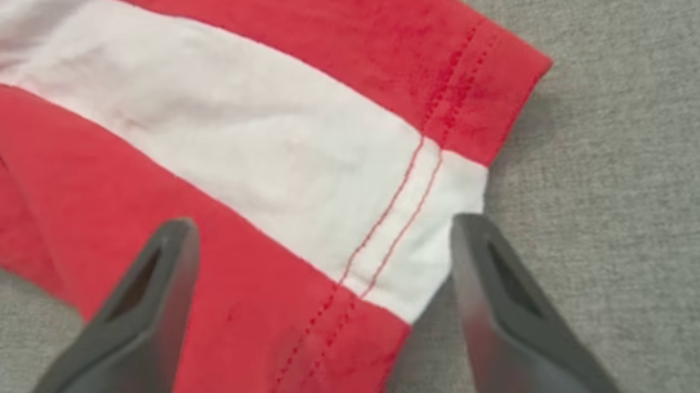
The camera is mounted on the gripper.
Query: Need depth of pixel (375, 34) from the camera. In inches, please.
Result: 6.0 in
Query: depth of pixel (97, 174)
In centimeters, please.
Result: 16.2 cm
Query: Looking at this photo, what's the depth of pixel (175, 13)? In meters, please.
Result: 0.168 m
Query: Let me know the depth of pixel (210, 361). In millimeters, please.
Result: 134 mm
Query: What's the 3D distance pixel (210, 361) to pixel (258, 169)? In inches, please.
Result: 1.7 in
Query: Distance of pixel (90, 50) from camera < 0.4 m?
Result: yes
